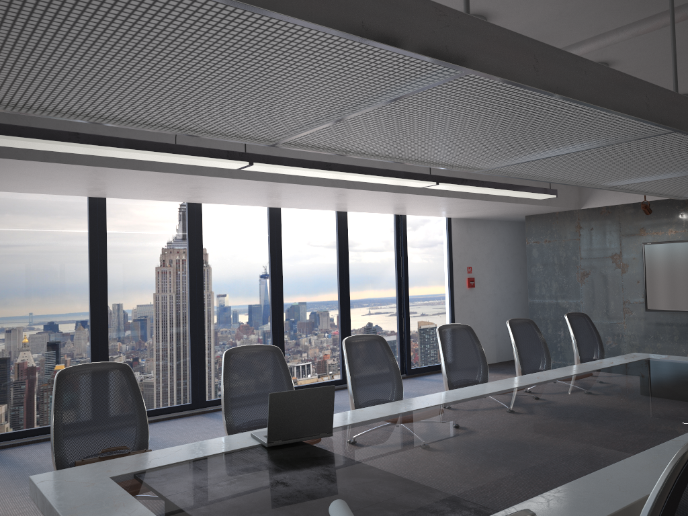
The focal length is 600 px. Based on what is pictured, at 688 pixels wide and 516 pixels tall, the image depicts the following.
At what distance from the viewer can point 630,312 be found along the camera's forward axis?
28.0 ft

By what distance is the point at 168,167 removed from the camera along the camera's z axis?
5.14 metres

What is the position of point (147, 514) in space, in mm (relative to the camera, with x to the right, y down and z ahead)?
(-716, 934, 2171)

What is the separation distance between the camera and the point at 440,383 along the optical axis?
28.8ft

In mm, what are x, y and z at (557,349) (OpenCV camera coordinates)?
(3388, 1457, 9463)

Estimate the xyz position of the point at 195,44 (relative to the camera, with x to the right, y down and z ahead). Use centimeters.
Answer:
(-45, -65, 182)

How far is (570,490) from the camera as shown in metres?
2.28

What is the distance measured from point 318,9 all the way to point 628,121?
1.93 m

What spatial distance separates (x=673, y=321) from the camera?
8.07 m

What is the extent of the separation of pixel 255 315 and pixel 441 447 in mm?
5171

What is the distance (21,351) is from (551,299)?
7.48m

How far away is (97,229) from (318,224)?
303 cm

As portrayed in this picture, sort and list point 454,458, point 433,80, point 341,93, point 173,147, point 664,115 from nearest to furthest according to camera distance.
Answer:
point 433,80, point 341,93, point 454,458, point 664,115, point 173,147

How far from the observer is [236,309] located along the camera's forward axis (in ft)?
25.1

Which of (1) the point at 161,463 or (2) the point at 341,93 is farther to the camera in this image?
(1) the point at 161,463

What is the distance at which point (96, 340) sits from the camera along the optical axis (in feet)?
21.5

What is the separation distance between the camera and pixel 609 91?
8.62 feet

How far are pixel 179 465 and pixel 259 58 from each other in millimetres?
1859

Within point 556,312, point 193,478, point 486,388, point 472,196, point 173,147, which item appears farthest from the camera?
point 556,312

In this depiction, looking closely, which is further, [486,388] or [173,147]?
[486,388]

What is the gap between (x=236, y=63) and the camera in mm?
1986

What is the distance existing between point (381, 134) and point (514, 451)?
1.68 m
